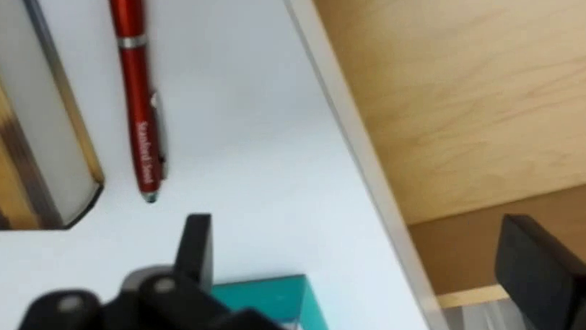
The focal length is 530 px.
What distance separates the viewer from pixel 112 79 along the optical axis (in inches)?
8.75

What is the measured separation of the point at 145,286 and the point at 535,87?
0.320m

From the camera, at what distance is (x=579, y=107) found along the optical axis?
362 mm

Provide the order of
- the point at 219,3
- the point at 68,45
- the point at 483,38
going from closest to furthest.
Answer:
the point at 219,3
the point at 68,45
the point at 483,38

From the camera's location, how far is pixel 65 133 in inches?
8.89

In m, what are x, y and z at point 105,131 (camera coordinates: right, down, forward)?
(-0.086, -0.015, 0.235)

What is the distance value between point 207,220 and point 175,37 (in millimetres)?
90

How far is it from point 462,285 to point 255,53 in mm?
241

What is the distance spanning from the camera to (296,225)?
236 mm

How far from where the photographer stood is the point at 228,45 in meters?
0.205

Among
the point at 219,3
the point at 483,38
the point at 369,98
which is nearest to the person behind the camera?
the point at 219,3

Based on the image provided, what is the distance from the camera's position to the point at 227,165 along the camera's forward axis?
23.0 cm

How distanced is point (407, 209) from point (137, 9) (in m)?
0.283

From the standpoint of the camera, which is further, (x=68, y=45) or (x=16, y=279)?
(x=16, y=279)

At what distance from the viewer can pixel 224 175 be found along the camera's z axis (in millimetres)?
232

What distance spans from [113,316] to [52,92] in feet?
0.471

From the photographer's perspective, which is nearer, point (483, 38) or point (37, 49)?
point (37, 49)

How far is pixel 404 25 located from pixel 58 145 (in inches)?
9.04

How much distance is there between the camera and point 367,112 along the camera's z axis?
383mm

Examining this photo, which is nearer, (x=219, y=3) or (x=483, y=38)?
(x=219, y=3)

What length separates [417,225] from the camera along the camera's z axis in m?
0.424

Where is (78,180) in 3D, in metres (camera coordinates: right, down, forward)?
(-0.096, 0.007, 0.230)

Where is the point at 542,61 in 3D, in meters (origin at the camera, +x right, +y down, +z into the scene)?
(0.157, -0.065, 0.350)
